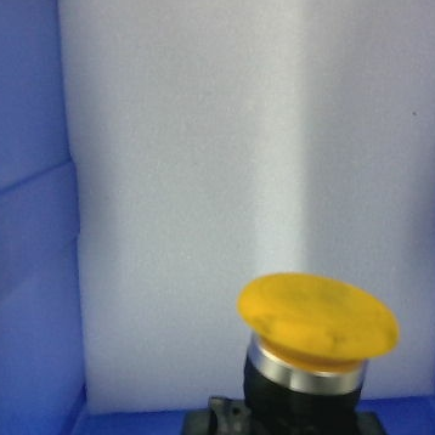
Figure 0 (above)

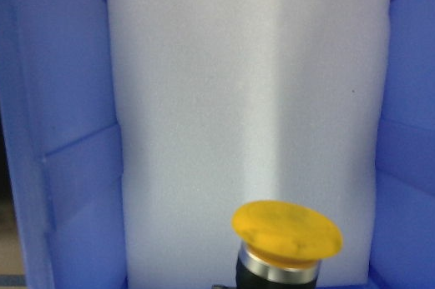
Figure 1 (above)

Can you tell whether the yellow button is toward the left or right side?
Right

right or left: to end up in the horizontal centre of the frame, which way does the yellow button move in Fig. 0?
Left

